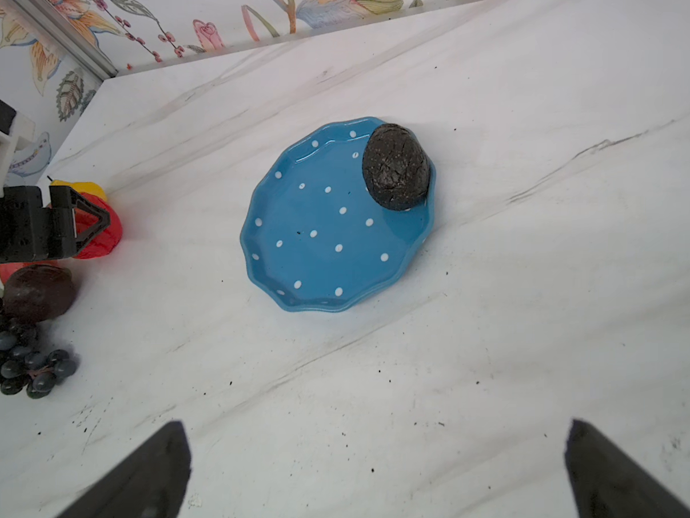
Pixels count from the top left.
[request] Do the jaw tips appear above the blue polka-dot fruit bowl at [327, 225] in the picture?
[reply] no
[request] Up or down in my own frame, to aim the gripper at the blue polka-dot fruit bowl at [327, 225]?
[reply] down
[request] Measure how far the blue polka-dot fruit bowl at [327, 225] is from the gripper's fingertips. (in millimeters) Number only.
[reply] 282
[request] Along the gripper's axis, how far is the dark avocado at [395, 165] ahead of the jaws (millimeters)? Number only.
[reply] 233
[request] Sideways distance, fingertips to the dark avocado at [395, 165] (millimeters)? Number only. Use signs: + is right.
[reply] +13
